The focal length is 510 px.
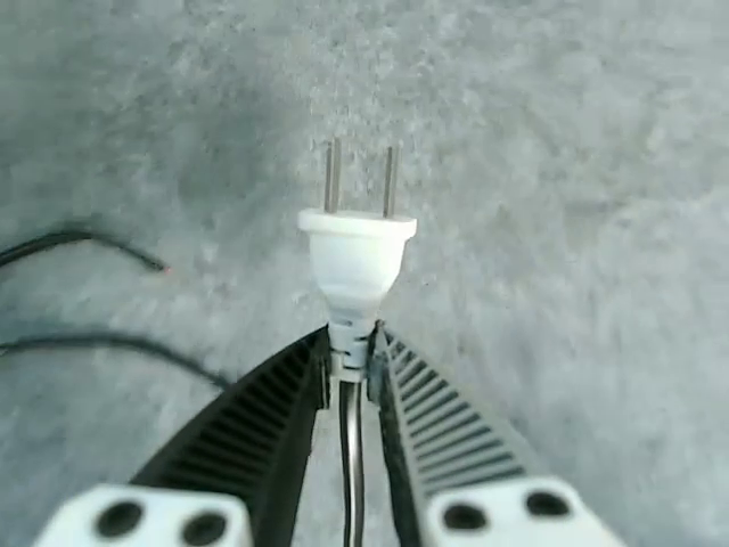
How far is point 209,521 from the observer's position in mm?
75

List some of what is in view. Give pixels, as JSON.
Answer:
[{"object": "white two-prong plug", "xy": [355, 256]}]

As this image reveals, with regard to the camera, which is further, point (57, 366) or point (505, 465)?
point (57, 366)

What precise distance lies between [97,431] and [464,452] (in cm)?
20.8

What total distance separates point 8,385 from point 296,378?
190 mm

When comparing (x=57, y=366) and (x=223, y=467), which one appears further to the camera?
(x=57, y=366)

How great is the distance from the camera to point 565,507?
77 mm

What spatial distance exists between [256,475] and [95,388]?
17.9cm

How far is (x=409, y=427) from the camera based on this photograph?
0.312 feet

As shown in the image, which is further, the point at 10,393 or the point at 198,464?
the point at 10,393

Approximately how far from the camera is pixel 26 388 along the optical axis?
0.764ft

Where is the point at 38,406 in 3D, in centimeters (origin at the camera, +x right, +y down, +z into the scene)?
(-14.8, 6.1, 23.5)

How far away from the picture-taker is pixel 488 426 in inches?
3.78

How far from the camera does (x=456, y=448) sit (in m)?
0.090

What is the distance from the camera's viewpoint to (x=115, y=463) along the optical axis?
0.239 m

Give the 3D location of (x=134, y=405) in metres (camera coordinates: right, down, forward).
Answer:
(-0.104, 0.060, 0.234)

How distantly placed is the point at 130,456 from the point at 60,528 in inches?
7.30

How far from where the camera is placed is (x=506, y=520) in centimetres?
7.4
